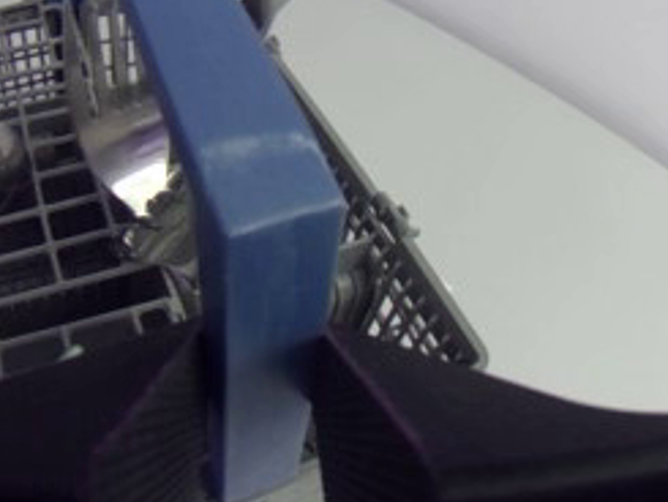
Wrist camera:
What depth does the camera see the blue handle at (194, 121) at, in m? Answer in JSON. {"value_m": 0.077}
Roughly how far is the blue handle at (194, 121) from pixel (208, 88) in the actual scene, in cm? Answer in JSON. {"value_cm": 0.6}
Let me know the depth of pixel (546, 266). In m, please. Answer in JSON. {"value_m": 0.379}
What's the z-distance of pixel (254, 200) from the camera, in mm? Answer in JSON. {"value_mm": 75}
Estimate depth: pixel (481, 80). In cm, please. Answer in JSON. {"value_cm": 49.5}
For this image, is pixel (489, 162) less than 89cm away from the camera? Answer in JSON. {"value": true}
